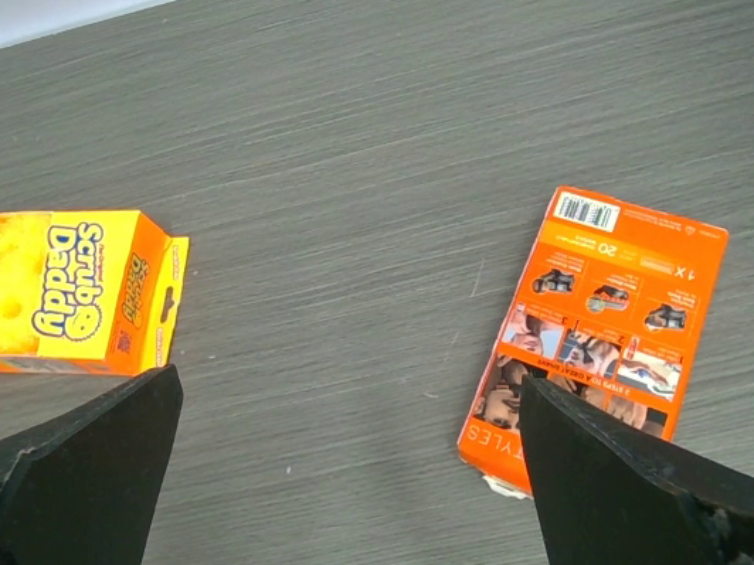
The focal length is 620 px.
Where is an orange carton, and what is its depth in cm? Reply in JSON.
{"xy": [603, 324], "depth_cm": 34.1}
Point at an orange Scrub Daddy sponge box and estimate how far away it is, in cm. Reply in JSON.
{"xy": [64, 278], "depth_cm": 39.1}
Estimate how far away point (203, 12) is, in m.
0.51
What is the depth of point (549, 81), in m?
0.43
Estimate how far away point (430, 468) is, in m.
0.35
